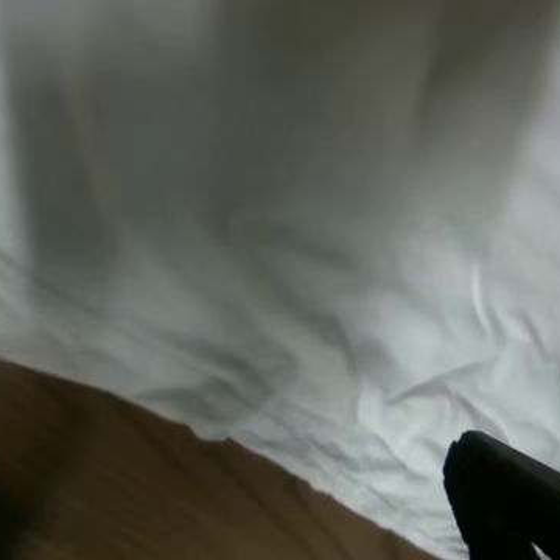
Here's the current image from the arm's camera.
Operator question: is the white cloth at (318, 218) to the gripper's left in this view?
no
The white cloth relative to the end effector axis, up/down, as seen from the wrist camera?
up by 0.7 inches
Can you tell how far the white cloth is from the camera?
6.5 inches
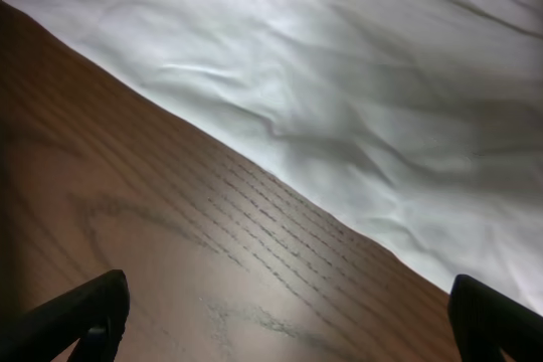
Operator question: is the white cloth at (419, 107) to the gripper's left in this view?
no
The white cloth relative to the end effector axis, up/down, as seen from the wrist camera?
up by 1.6 inches
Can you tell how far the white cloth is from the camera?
5.6 inches
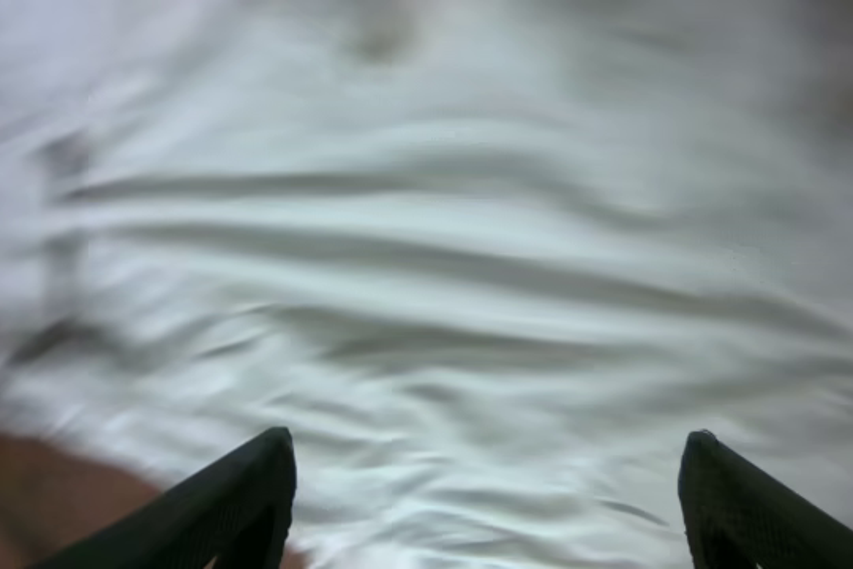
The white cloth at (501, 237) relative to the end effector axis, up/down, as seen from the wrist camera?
up by 0.3 inches
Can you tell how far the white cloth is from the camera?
7.3 inches
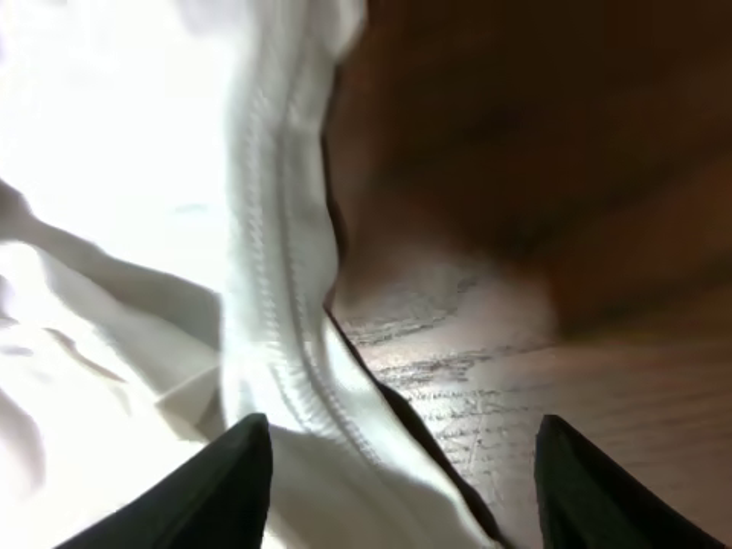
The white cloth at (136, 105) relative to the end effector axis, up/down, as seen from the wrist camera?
up by 2.4 inches
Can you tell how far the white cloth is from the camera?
4.0 inches
